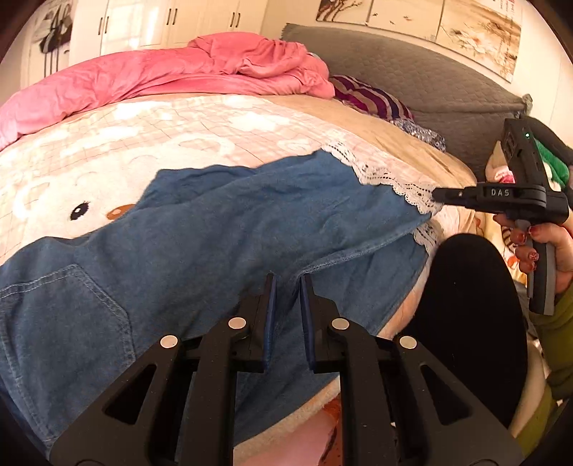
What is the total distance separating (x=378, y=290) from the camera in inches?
6.73

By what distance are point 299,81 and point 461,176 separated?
792mm

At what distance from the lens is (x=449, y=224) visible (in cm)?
31.3

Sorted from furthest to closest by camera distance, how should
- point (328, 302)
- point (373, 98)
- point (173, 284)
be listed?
point (373, 98) → point (173, 284) → point (328, 302)

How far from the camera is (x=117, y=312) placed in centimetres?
9.7

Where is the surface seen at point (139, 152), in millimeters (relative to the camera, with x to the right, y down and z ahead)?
(-220, -113, 263)

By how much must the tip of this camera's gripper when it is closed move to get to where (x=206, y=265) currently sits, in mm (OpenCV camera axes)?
(-51, -11, 5)

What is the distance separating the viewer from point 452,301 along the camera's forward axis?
185 mm

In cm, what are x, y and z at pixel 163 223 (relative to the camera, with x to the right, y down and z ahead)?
(-8.7, -0.4, 13.9)

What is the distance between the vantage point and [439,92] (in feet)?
2.81

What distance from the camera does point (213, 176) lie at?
0.21 m

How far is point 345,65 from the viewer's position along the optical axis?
125.3 cm

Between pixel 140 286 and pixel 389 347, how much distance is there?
13.6 centimetres

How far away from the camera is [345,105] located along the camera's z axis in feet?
3.28

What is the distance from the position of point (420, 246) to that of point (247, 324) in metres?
0.23

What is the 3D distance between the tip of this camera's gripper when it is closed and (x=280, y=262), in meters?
0.03

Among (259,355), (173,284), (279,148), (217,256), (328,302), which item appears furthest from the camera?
(279,148)

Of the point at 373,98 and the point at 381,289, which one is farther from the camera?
the point at 373,98

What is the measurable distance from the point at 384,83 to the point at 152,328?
1576 mm

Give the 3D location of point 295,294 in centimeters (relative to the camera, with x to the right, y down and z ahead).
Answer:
(0.6, 4.3, 14.0)

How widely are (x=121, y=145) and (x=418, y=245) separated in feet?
1.50

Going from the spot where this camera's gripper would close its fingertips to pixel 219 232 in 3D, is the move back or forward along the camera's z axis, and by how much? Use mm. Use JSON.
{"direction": "forward", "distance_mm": 25}

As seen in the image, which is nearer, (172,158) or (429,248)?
(429,248)

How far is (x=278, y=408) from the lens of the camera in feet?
0.31

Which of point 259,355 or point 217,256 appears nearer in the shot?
point 259,355

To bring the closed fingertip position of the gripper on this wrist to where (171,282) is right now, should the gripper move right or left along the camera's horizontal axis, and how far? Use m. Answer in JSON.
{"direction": "left", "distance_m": 0.069}

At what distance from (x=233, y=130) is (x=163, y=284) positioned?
1.109ft
